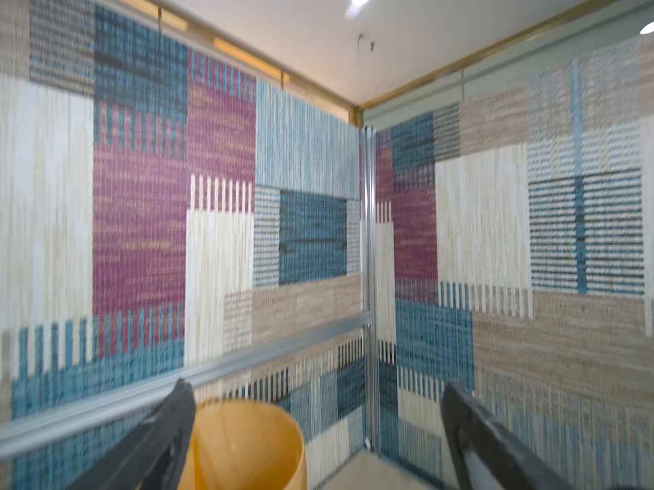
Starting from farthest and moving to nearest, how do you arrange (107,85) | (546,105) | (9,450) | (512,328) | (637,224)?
(512,328) > (546,105) > (637,224) > (107,85) > (9,450)

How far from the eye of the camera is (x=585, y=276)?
0.55 m

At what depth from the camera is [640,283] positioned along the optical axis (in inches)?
19.97

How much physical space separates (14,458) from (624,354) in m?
0.96

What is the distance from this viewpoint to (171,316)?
47.8cm

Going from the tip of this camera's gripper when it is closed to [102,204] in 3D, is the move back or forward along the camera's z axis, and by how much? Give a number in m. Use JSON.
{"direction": "forward", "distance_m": 0.302}

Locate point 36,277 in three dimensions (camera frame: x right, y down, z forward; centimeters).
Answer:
(-38.7, 4.1, 35.2)

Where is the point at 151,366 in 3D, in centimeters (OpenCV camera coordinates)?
(-29.9, 19.2, 46.0)

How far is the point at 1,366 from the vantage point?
1.097 ft

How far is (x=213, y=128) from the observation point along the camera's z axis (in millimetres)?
513

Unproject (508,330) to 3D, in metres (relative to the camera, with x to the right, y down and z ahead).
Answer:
(0.412, 0.182, 0.648)

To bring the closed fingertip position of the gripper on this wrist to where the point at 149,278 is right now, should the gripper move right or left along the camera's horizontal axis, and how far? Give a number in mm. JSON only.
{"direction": "left", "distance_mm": 293}

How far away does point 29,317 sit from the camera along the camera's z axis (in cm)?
34.9

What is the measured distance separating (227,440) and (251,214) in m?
0.42

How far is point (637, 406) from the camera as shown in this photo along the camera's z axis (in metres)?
0.52

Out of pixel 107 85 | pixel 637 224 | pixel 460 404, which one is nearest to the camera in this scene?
pixel 460 404

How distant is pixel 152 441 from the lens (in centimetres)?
7.1

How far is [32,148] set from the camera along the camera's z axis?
13.42 inches

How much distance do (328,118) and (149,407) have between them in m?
0.72

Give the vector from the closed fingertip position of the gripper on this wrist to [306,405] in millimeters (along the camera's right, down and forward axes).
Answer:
(-51, 342, 631)

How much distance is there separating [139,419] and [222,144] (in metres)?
0.47

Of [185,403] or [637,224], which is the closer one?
[185,403]

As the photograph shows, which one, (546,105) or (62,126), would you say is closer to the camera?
(62,126)

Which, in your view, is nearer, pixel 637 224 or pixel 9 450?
pixel 9 450

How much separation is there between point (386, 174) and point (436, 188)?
0.540ft

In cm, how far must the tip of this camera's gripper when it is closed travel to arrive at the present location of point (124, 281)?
45.6

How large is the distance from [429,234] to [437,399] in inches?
16.65
